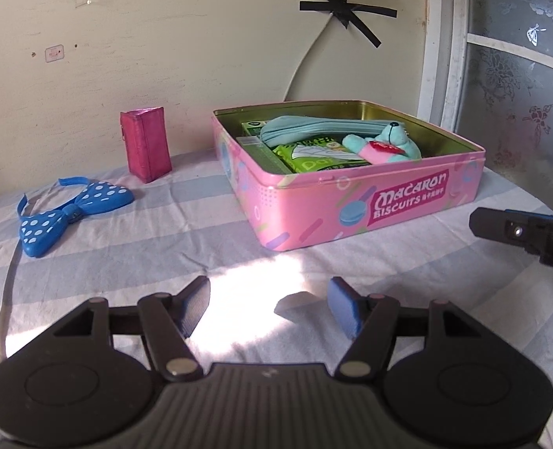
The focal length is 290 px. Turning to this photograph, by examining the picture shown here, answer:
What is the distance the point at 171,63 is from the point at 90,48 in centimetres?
13.6

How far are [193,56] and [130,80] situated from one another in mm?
105

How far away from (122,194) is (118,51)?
0.760 feet

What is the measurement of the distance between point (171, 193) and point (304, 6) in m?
0.384

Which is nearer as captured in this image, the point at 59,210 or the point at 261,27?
the point at 59,210

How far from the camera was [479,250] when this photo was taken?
0.244 m

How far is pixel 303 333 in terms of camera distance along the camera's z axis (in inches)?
7.20

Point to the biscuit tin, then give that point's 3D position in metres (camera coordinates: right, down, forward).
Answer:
(354, 205), at (0.067, -0.016, 0.246)

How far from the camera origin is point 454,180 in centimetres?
28.2

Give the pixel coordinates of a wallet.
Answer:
(145, 144)

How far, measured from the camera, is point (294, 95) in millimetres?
491

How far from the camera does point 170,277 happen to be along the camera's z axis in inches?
8.80

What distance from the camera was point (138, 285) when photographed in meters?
0.213

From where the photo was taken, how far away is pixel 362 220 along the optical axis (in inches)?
10.25

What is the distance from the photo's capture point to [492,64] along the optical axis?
1.390 ft

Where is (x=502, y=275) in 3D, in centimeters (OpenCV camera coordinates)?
(21.3, 5.0, 21.3)

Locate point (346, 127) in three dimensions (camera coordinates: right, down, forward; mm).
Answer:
(88, -122, 348)

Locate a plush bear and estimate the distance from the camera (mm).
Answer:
(388, 144), 330 mm

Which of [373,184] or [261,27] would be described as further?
[261,27]

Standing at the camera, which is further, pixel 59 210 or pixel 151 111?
pixel 151 111
